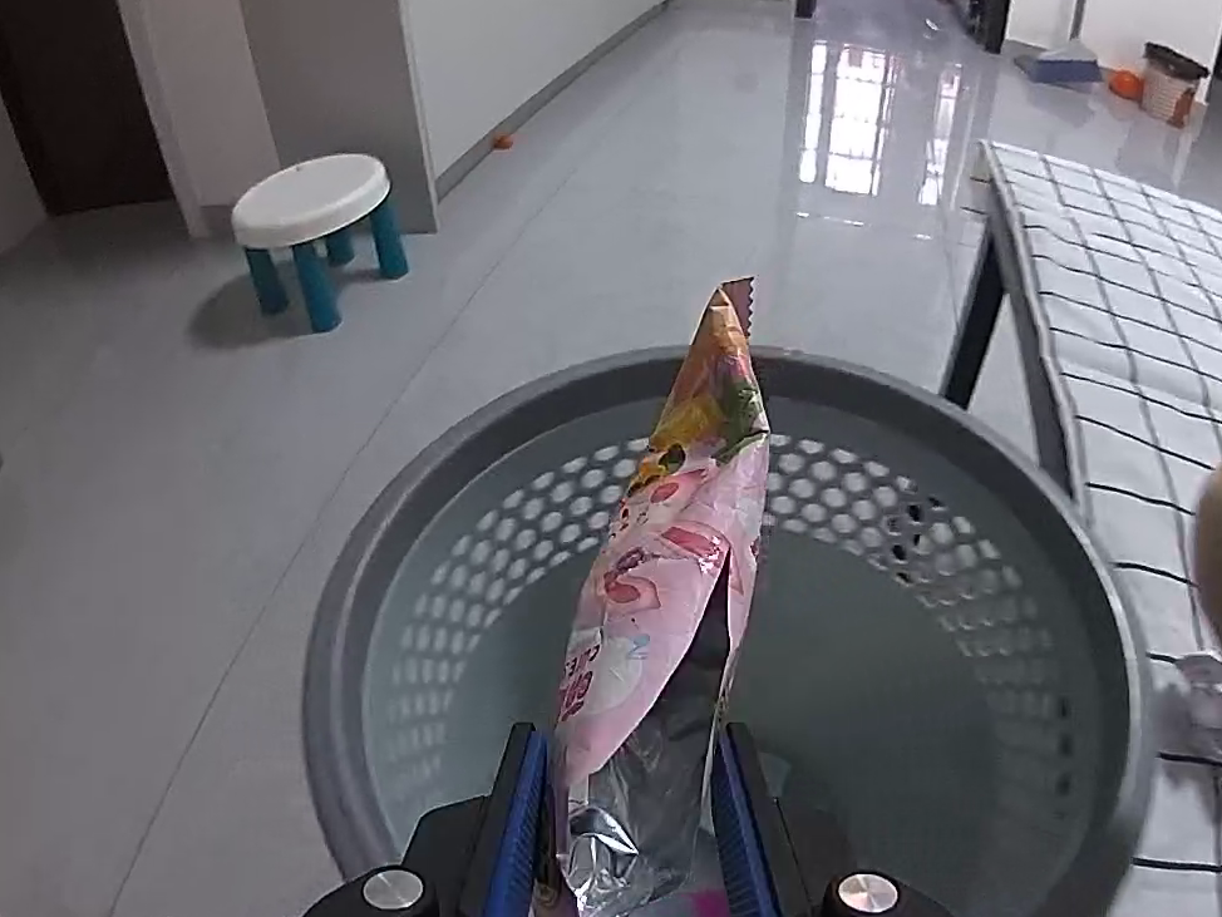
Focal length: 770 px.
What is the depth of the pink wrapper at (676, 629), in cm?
12.1
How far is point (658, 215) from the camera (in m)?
1.314
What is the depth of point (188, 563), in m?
0.834
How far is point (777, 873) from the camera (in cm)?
8.3
